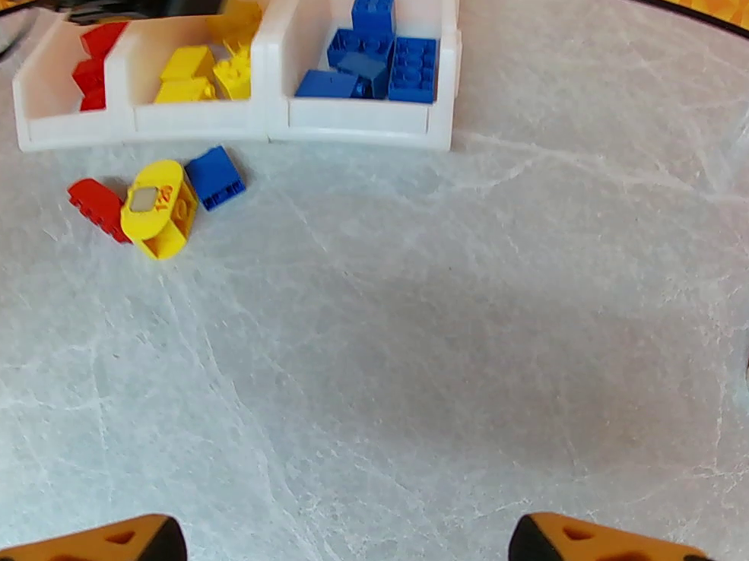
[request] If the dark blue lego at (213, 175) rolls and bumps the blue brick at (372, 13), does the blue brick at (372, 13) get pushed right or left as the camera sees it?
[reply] right
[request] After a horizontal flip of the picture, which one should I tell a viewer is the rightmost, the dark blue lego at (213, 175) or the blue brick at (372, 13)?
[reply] the dark blue lego
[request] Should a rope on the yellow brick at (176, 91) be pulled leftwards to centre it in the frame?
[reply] no
